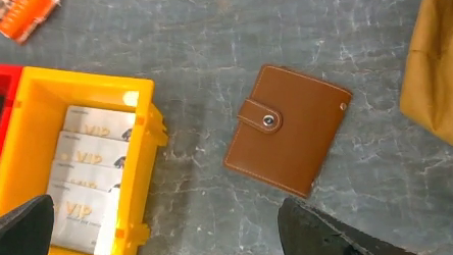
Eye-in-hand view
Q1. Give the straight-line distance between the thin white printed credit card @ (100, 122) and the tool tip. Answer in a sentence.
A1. Distance is 0.256 metres.

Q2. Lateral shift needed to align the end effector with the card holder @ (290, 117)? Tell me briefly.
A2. About 0.110 metres to the right.

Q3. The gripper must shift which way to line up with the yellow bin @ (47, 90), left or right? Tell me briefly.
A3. Left, that's it.

